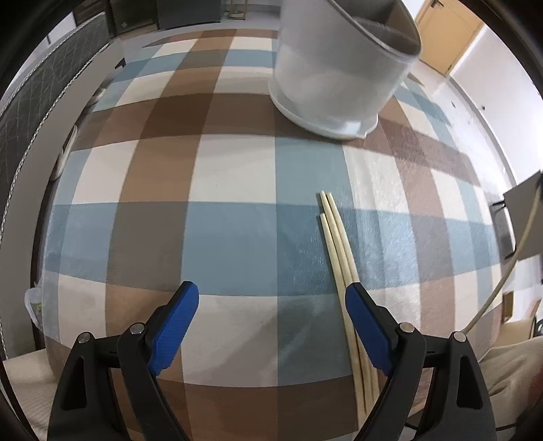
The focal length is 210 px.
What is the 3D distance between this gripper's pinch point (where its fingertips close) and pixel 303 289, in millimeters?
22

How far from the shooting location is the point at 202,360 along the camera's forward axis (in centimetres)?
11.0

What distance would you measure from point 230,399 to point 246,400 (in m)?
0.011

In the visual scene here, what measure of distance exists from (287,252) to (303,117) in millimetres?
109

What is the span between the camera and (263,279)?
0.131 meters

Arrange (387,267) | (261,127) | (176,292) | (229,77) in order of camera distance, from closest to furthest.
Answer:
(176,292), (387,267), (261,127), (229,77)

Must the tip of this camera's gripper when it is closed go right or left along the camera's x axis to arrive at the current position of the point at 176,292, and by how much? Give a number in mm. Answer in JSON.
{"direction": "left", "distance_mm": 49}

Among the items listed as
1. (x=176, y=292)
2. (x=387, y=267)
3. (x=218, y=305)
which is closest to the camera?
(x=176, y=292)

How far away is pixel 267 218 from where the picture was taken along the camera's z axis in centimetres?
14.3

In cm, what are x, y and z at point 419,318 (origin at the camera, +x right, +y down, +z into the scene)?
(12.7, 7.5, 13.5)

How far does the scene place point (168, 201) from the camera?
137 millimetres

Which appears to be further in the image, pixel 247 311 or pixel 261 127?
pixel 261 127

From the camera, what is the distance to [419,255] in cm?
15.1

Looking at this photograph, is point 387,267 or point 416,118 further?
point 416,118

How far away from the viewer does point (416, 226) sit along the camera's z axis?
0.523 ft

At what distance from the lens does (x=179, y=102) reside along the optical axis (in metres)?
0.168

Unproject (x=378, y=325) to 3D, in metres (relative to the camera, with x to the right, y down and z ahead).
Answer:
(0.045, 0.040, 0.073)

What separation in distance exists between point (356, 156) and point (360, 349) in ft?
0.526

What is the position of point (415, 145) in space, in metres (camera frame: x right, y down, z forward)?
(0.178, -0.106, 0.196)

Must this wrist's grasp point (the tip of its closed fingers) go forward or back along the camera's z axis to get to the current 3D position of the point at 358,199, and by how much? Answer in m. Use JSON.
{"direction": "forward", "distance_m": 0.027}

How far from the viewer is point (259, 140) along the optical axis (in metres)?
0.162

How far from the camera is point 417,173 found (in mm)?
180

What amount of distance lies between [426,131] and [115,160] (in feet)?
1.235

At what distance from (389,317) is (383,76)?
14.6 centimetres

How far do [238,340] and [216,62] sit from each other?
298 mm

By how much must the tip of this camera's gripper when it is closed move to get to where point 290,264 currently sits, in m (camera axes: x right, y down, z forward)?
(0.013, -0.013, 0.005)

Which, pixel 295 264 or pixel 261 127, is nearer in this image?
pixel 295 264
